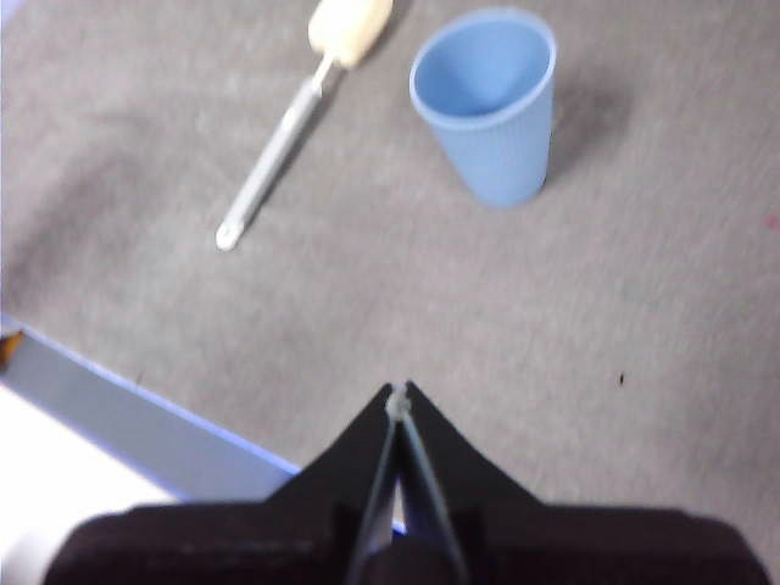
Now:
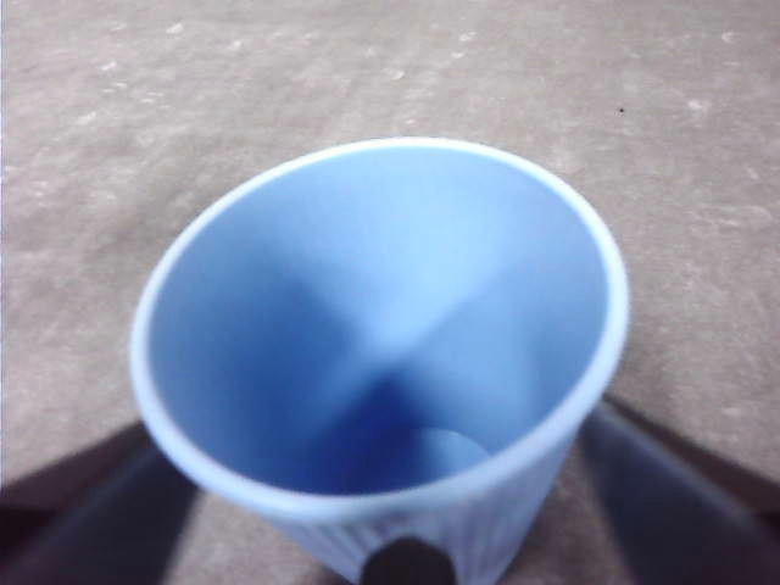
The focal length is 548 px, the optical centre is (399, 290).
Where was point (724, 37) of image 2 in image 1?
out of view
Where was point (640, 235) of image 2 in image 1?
[640, 30]
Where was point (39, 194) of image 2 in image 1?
[285, 32]
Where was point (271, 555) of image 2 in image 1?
[440, 193]
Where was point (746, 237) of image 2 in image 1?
[702, 26]
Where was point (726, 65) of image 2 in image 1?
out of view
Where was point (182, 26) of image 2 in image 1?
out of view
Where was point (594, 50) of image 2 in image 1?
out of view
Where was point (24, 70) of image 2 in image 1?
out of view
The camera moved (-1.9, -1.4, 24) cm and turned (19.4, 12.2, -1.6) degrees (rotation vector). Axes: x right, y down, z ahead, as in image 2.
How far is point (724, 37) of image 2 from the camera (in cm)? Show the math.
Same point in image 1: out of view, so can't triangulate
Depth by eye ≈ 34.6 cm
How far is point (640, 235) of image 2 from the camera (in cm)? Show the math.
Same point in image 1: (640, 30)
Lens distortion: small
Corrected for the turn = (640, 30) rotated by (-19.4, -12.2, 1.6) degrees = (499, 246)
Shift in x = 499 - 640 = -141 px
Pixels from centre = 499 - 399 = 100 px
Depth = (focal length × move right - pixels from centre × move ahead) / shift = (548 × (-1.9) - 100 × 24) / (-141) = (-1041.2 - 2400) / (-141) = -3441.2 / (-141) = 24.4 cm
